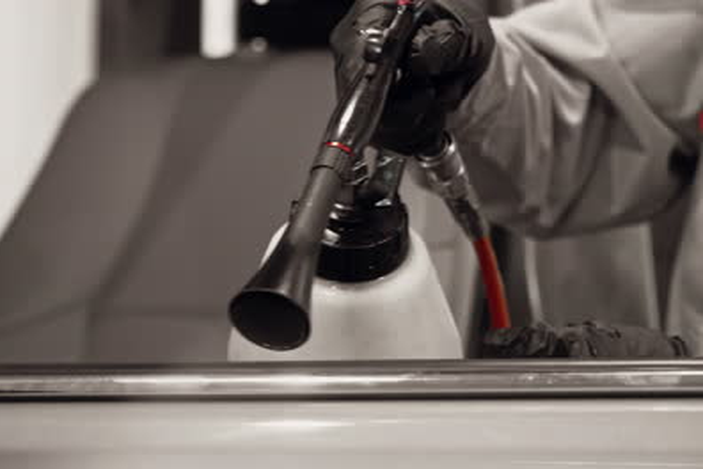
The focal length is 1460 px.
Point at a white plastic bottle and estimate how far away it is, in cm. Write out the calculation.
Pixel: (373, 317)
Edges: (228, 350), (446, 301)
Size in pixels = sqrt((446 - 228)**2 + (350 - 301)**2) = 223 px
True size ~ 10.6 cm
Depth = focal length * true size / size in pixels = 1460 * 10.6 / 223 = 69.4 cm
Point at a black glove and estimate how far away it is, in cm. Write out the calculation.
Pixel: (581, 343)
Edges: (485, 341), (684, 343)
Size in pixels = sqrt((684 - 485)**2 + (343 - 341)**2) = 199 px
True size ~ 10.1 cm
Depth = focal length * true size / size in pixels = 1460 * 10.1 / 199 = 74.1 cm
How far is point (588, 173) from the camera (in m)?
1.164
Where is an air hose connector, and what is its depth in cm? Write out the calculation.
Pixel: (451, 187)
Edges: (434, 155), (481, 237)
Size in pixels = sqrt((481 - 434)**2 + (237 - 155)**2) = 95 px
True size ~ 5.4 cm
Depth = focal length * true size / size in pixels = 1460 * 5.4 / 95 = 83.0 cm
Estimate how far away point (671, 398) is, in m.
0.609
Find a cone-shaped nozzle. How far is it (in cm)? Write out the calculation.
Pixel: (277, 297)
Edges: (260, 345), (300, 244)
Size in pixels = sqrt((300 - 260)**2 + (345 - 244)**2) = 109 px
True size ~ 4.3 cm
Depth = focal length * true size / size in pixels = 1460 * 4.3 / 109 = 57.6 cm
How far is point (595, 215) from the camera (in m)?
1.175
